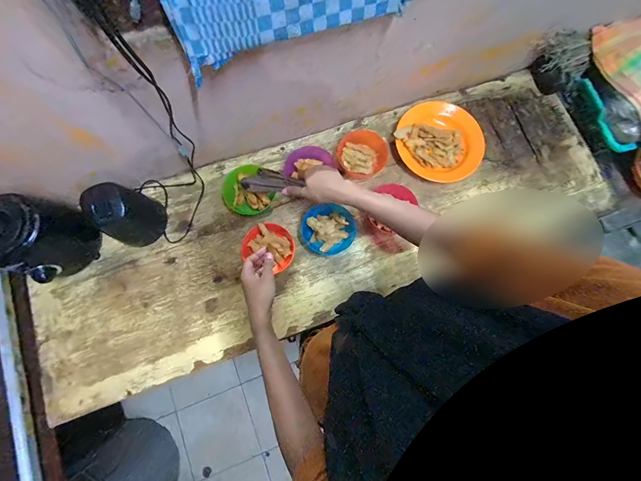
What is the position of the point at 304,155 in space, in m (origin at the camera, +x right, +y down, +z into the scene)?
(-0.037, -0.202, 0.663)

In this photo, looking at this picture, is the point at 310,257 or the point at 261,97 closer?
the point at 261,97

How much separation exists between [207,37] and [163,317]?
20.79 inches

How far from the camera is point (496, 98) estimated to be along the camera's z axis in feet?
2.41

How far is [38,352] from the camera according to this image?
1.894ft

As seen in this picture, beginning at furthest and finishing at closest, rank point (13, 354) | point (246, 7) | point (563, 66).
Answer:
point (563, 66)
point (13, 354)
point (246, 7)

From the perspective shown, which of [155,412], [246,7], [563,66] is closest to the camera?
[246,7]

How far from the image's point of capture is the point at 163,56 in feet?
1.32

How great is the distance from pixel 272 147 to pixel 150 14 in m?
0.36

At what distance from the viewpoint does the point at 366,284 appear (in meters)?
0.63

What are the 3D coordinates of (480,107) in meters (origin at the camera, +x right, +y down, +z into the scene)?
(0.422, -0.349, 0.735)

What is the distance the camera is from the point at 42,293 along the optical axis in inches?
23.80

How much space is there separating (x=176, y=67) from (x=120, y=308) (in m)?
0.50

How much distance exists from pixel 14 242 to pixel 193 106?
401 mm

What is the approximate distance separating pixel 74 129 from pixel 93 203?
5.13 inches

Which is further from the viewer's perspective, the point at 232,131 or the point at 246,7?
the point at 232,131

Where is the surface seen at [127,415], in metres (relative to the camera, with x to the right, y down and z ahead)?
(-0.795, 0.722, 1.155)

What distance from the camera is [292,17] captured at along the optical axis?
1.246 ft

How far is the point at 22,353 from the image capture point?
56.2cm

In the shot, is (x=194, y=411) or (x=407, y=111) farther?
(x=194, y=411)

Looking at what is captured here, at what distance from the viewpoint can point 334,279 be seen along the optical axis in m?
0.63

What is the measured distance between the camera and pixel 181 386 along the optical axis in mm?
1227

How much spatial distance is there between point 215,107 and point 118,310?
18.63 inches
